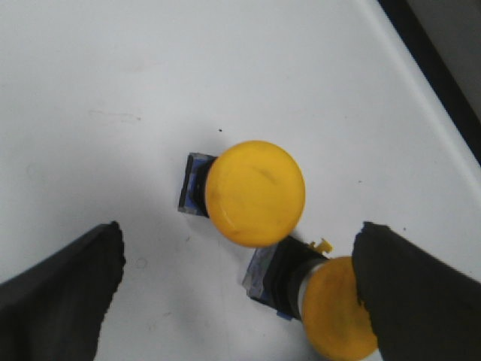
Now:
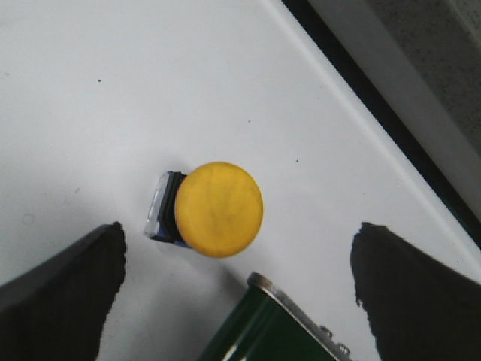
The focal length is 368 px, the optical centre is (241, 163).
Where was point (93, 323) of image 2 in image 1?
on the gripper
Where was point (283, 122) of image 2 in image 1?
[394, 184]
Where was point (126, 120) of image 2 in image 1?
hidden
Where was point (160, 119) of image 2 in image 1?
hidden
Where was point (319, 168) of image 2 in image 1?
[425, 237]
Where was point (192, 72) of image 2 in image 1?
[308, 124]
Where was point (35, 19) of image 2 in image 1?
[169, 65]
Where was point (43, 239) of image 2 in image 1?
[152, 284]
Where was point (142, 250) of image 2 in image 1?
[238, 304]
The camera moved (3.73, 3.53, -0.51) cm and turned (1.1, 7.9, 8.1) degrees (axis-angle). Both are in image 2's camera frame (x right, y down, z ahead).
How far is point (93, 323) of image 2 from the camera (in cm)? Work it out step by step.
Same point in image 1: it moves with the camera, so can't triangulate
Depth by eye: about 9.5 cm
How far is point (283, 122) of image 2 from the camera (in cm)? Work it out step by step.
Same point in image 1: (394, 184)
Lens distortion: small
Corrected for the turn = (394, 184) rotated by (-1.1, -7.9, -8.1) degrees = (339, 173)
Parallax in x = 339 - 283 = 56 px
Pixels from centre = 339 - 241 = 98 px
Depth = (focal length * move right - pixels from centre * move ahead) / parallax = (368 * 3.73 - 98 * (-0.51)) / 56 = (1372.64 - (-49.98)) / 56 = 1422.62 / 56 = 25.4 cm
